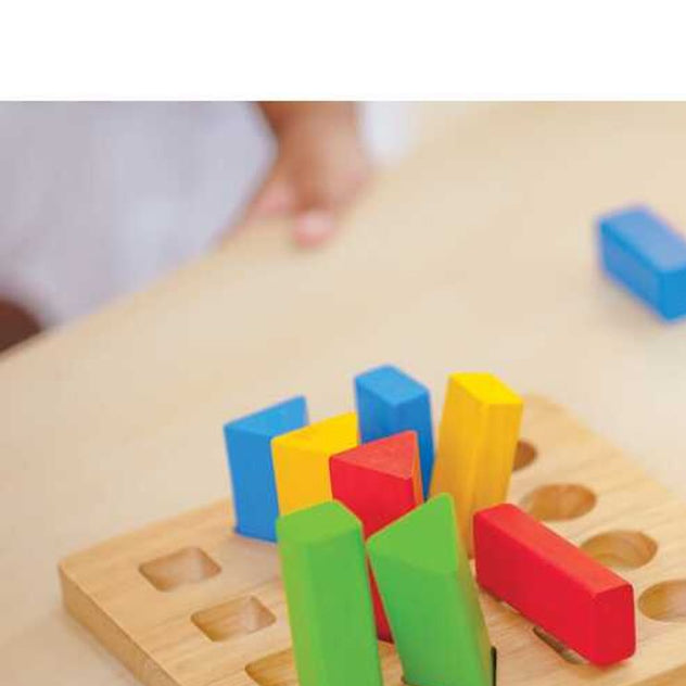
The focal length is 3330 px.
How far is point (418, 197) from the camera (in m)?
1.43
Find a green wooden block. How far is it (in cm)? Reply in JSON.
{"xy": [332, 623], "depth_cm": 102.2}
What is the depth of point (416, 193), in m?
1.43
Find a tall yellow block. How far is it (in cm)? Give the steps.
Pixel: (475, 444)
Endpoints: (467, 551), (484, 373)
Size in the image = sqrt((484 - 467)**2 + (551 - 373)**2) = 179 px
True size ~ 6.0 cm
Depth = focal length * true size / size in the image = 3330 * 6.0 / 179 = 111.6 cm
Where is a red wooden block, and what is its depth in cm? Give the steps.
Pixel: (379, 491)
Endpoints: (379, 440), (379, 638)
Size in the image = 638 - 440 = 198 px
True size ~ 6.4 cm
Depth = focal length * true size / size in the image = 3330 * 6.4 / 198 = 107.6 cm
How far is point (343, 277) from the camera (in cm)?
136.0
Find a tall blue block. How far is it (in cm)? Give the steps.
Pixel: (259, 464)
Endpoints: (244, 534), (271, 405)
Size in the image = sqrt((271 - 244)**2 + (534 - 405)**2) = 132 px
True size ~ 4.6 cm
Depth = focal length * true size / size in the image = 3330 * 4.6 / 132 = 116.0 cm
